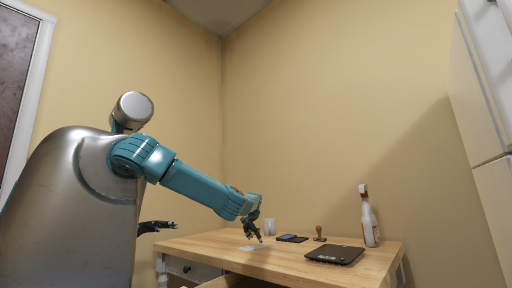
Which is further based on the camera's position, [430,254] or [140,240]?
[140,240]

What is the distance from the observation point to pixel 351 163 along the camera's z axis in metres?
1.16

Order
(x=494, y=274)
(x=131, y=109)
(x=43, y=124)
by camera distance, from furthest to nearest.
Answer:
(x=43, y=124) → (x=494, y=274) → (x=131, y=109)

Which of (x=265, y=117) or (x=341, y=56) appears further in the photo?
(x=265, y=117)

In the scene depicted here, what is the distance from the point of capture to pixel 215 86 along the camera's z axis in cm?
200.3

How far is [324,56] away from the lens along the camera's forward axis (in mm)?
1372

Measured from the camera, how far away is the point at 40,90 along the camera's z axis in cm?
104.0

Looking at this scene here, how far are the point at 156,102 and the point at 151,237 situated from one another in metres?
0.92

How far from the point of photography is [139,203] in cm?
62.6

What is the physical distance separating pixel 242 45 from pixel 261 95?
0.62 m

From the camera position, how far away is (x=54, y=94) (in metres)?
1.09

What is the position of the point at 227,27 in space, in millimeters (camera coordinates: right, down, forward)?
(-282, -1154, 2039)

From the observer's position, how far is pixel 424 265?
0.90 m

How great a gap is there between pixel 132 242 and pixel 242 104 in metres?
1.44

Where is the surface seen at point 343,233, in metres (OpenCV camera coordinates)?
(0.482, 0.493, 1.135)

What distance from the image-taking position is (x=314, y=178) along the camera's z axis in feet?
4.24

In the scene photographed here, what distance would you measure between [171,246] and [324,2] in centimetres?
183.3

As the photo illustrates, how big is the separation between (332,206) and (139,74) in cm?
155.1

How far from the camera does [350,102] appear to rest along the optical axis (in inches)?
47.88

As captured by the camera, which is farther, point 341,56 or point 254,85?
point 254,85

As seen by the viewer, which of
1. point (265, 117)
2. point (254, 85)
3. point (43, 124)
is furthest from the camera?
point (254, 85)

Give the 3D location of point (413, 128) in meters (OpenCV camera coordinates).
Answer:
(0.766, -0.075, 1.002)

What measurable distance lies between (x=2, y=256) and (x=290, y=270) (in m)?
0.69
